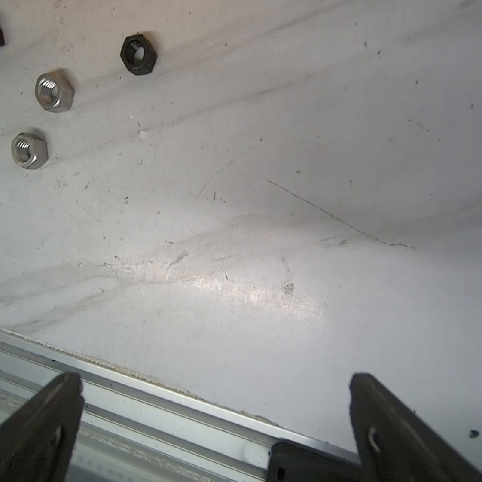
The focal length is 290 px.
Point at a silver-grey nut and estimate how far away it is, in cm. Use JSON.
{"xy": [53, 89], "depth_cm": 22.3}
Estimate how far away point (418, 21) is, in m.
0.16
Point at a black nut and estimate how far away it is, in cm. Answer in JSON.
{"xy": [136, 42], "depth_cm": 19.6}
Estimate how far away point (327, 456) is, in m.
0.21
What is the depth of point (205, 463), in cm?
23.9
